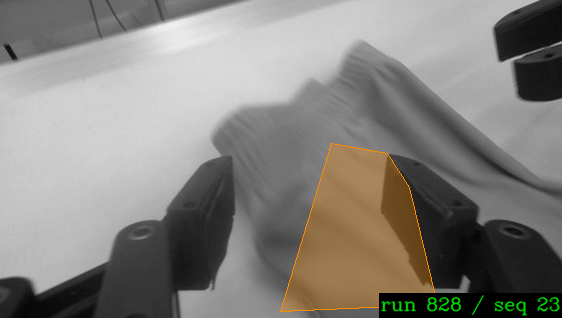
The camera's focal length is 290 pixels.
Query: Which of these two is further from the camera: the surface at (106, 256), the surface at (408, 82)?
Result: I think the surface at (408, 82).
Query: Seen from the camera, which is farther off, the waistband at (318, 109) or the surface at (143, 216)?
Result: It would be the waistband at (318, 109).
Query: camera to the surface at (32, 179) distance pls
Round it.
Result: About 0.17m from the camera.
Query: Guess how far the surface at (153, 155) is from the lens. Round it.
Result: 0.18m or so.
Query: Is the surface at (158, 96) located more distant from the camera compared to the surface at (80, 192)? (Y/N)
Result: Y.
